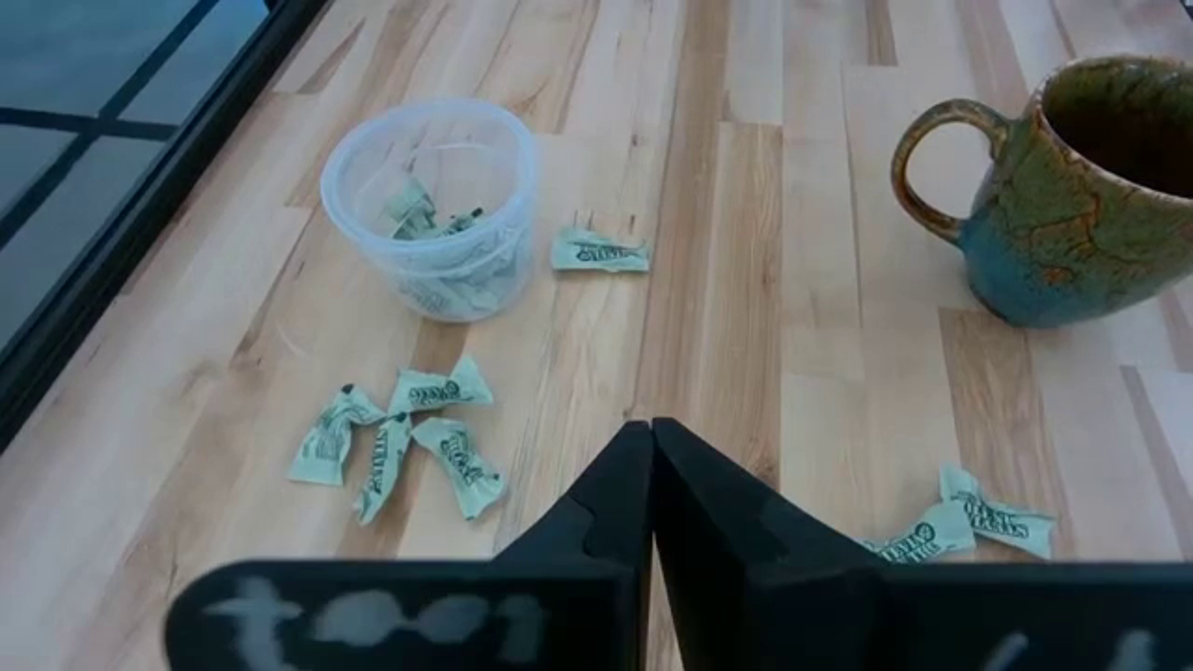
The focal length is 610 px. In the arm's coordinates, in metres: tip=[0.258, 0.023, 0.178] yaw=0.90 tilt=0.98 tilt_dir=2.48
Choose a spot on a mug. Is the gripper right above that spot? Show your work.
Mug: pixel (1082, 215)
Spot straight below the gripper: (633, 637)
Gap right in the picture: about 0.192 m
Gap up in the picture: about 0.143 m
Picture right, in the arm's axes = (cos(yaw), sin(yaw)) = (cos(0.90), sin(0.90)) = (0.622, 0.783)
Picture up, in the arm's axes = (-sin(yaw), cos(yaw)) = (-0.783, 0.622)
Move = gap right * picture right + gap up * picture up = 0.192 * (0.622, 0.783) + 0.143 * (-0.783, 0.622) = (0.007, 0.239) m
Goal = tip + move = (0.258, 0.023) + (0.007, 0.239) = (0.265, 0.262) m
Length of the move = sqrt(0.007^2 + 0.239^2) = 0.239 m
Lined up (within 0.02 m)? 0.239 >= 0.02, so no
